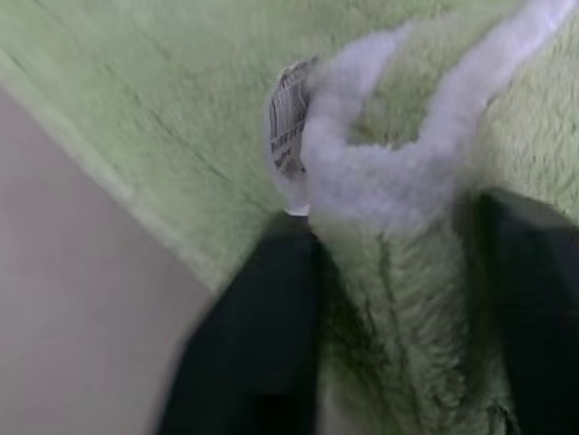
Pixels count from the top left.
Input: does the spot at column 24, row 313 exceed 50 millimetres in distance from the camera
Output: Yes
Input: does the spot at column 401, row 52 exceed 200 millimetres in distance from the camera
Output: No
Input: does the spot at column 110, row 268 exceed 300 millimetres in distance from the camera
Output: No
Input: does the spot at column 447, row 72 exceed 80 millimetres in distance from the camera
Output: Yes
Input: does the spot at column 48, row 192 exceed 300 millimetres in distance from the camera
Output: No
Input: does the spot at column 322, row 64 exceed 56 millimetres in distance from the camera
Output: Yes
